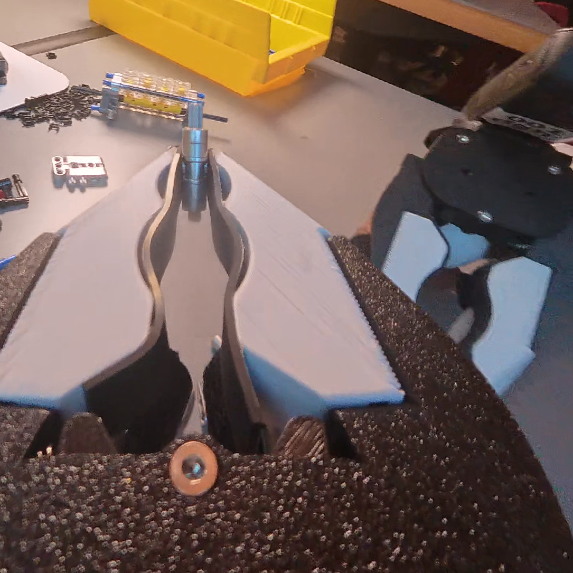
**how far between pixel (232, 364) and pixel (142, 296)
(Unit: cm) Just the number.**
2.1

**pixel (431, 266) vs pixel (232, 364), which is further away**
pixel (431, 266)

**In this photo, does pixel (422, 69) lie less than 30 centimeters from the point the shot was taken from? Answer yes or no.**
No

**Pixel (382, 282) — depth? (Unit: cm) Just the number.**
9.2

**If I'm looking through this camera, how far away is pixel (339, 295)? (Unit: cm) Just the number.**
8.7

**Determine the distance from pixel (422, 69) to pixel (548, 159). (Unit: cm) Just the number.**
57.3

